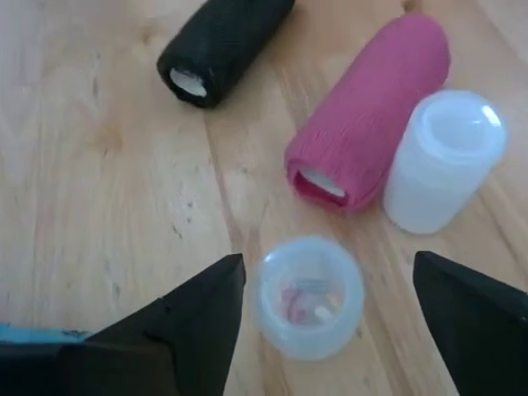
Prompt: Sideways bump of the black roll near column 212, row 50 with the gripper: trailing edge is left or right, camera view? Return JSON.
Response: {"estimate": "right"}

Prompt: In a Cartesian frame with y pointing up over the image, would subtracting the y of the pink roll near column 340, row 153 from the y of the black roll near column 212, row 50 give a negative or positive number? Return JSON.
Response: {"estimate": "positive"}

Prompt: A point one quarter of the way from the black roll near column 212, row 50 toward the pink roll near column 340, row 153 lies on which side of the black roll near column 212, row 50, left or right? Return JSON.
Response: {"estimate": "right"}

